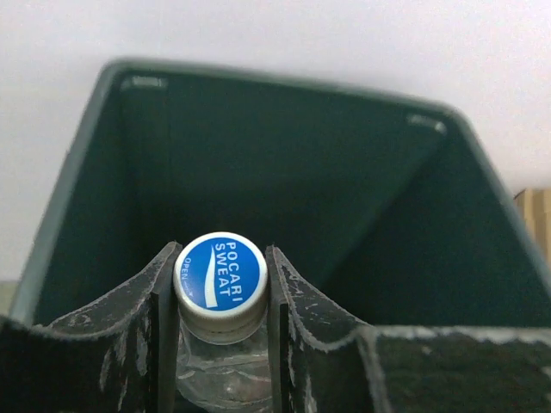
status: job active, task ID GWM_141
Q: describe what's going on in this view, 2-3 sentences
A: A bottle with a blue and white Pocari Sweat cap sits between the two dark gripper fingers. Behind it is a dark green bin against a pale background. A brownish object is partly visible at the right edge.
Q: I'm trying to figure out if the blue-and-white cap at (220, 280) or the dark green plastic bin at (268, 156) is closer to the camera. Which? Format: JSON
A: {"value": "blue-and-white cap"}
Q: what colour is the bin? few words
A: Dark green
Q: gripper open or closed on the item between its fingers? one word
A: Closed
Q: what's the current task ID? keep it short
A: GWM_141
